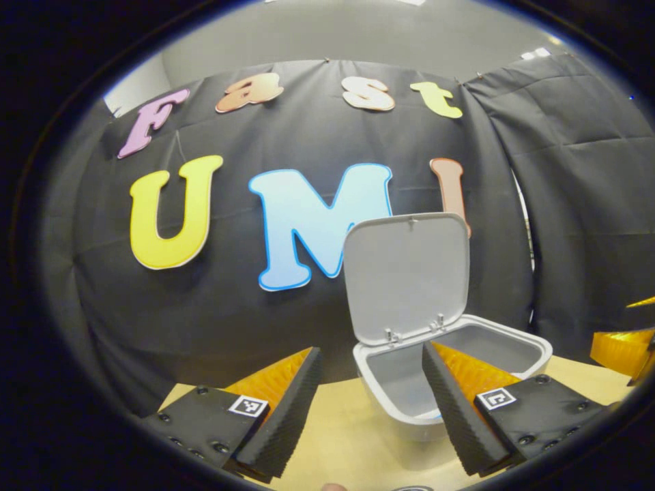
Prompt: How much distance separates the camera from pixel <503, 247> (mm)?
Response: 618 millimetres

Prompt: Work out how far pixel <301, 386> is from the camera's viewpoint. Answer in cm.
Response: 9.4 centimetres

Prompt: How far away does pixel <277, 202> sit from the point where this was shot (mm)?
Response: 532 millimetres

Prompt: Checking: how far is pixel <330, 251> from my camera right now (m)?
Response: 0.536 metres

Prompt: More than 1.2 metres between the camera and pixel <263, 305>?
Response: No

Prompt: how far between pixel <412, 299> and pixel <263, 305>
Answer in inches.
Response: 14.5 inches

